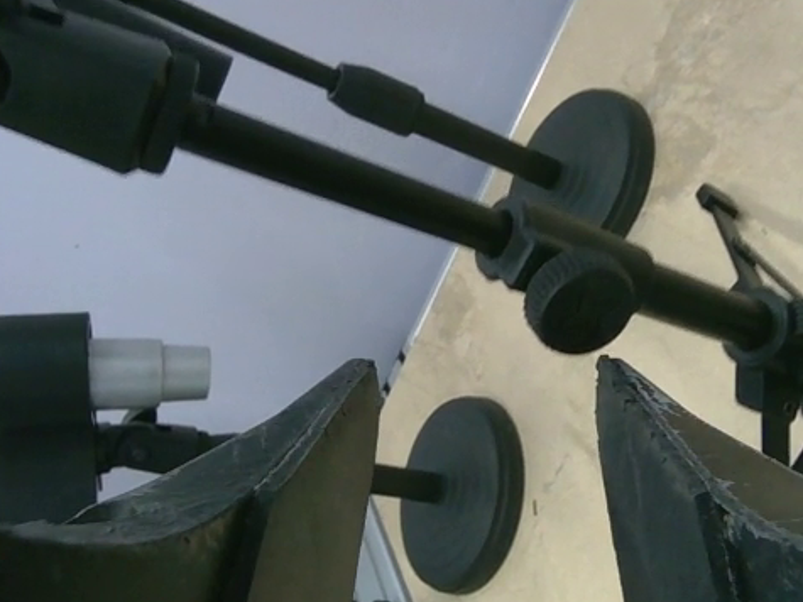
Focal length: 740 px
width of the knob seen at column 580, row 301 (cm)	2
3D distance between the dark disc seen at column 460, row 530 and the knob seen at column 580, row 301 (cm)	28
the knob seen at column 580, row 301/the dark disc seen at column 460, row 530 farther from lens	dark disc
